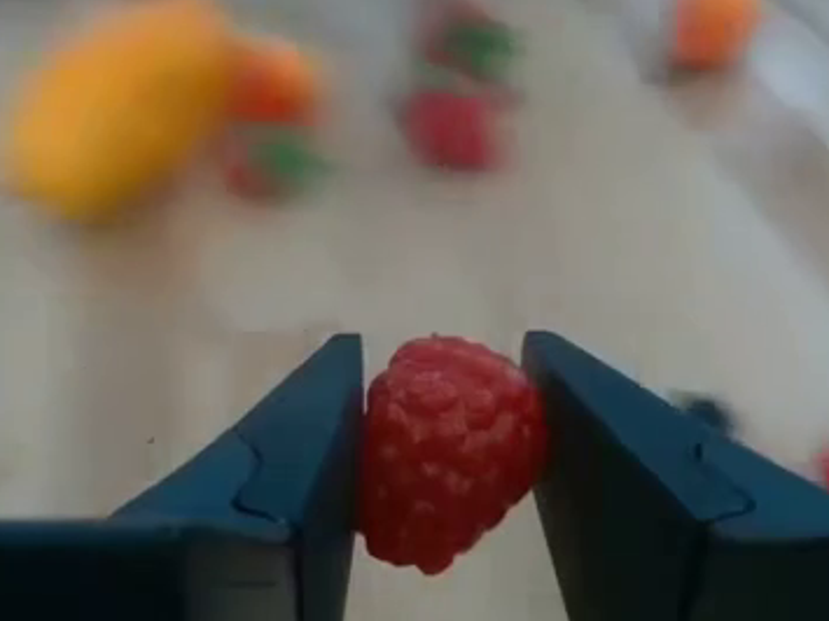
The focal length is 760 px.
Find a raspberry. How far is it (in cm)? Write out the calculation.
Location: (454, 419)
Opposite edges: (443, 567), (463, 339)
Span in the image = √((463 - 443)² + (567 - 339)²) = 229 px
Real span ≈ 2.7 cm
Distance = focal length · real span / span in the image = 760 · 2.7 / 229 = 9.0 cm
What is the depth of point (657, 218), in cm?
23.9
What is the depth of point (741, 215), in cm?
23.6
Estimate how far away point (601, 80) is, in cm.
29.6
